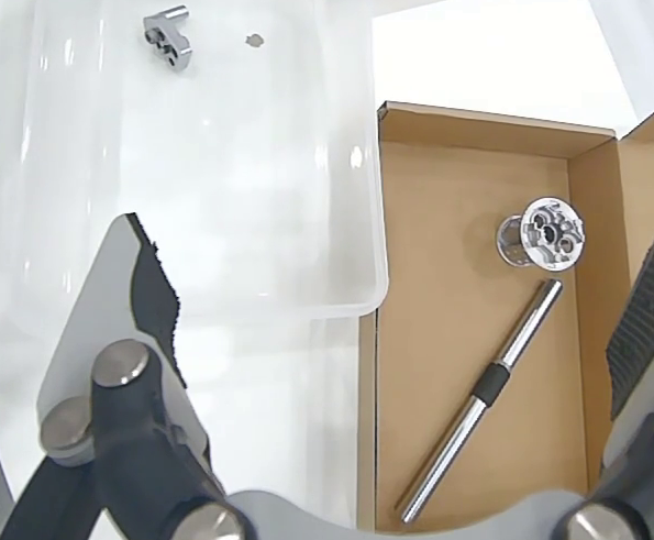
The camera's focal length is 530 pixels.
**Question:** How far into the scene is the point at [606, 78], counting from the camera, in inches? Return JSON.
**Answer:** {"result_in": 18.6}

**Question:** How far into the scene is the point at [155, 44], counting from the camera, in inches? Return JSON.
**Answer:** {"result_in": 15.6}

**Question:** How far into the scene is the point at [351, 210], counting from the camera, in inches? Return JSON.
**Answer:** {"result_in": 14.8}

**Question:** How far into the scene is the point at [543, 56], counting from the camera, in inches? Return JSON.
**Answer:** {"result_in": 18.2}

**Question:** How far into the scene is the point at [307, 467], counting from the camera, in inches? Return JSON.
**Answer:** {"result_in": 16.3}

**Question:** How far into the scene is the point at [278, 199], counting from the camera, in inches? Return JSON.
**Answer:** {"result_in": 16.3}

